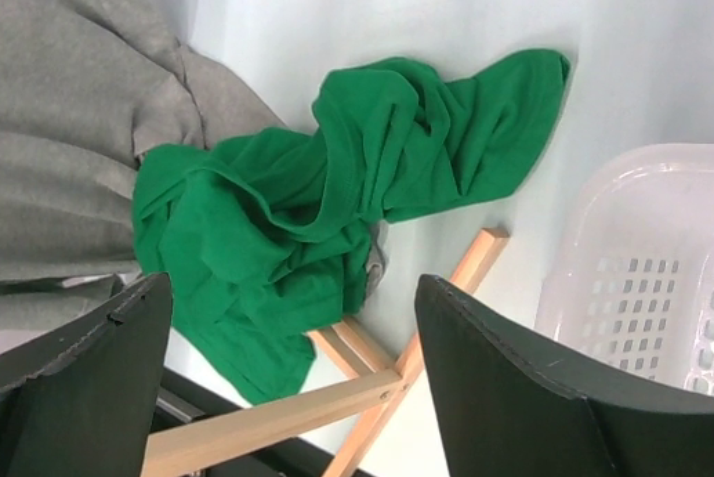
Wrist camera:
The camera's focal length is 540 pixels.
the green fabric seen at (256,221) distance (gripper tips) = 9 inches
